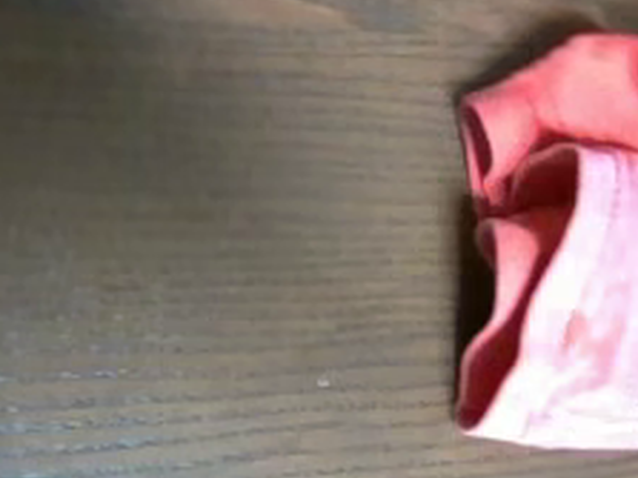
Looking at pixel (153,399) and pixel (613,52), the camera sits closer to pixel (153,399).
Going straight from pixel (430,133) to pixel (613,52) covers 5.5 centimeters.
Looking through the camera, pixel (430,133) is about 23.2 centimeters away.
The estimated depth of pixel (238,207) from the camera is 20.8 centimeters.
